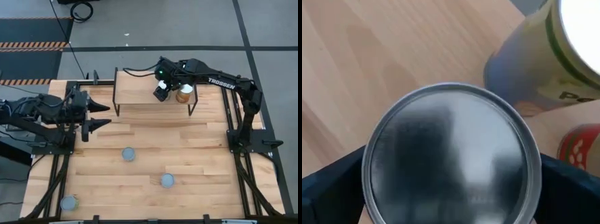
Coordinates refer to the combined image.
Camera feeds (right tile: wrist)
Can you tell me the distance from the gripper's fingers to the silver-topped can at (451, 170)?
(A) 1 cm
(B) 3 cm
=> B
